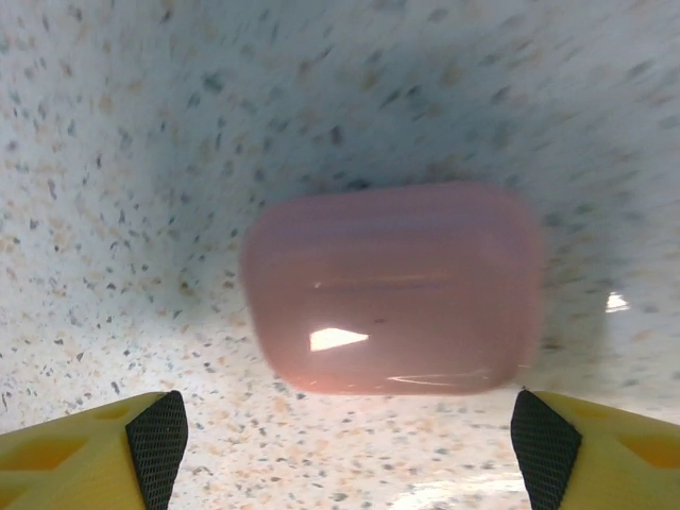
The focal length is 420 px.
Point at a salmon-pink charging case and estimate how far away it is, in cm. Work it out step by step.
Location: (397, 291)
Edges: (244, 288), (541, 288)
Size in pixels = 541 - 244 = 297 px
Actual size: about 7.0 cm
Distance from the camera = focal length * actual size / size in pixels = 420 * 7.0 / 297 = 9.9 cm
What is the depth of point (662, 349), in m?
0.090
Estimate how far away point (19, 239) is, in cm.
11.6
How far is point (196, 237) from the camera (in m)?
0.104
